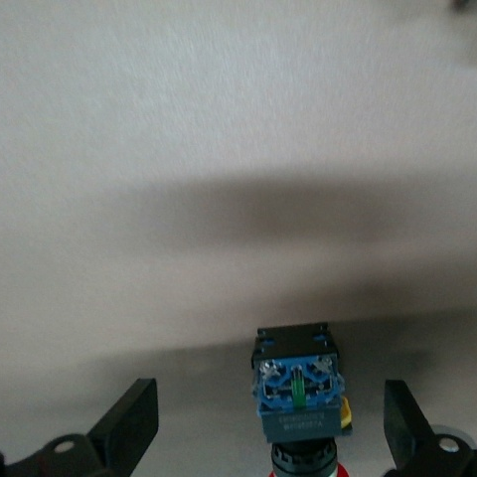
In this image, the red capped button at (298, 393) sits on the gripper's right.
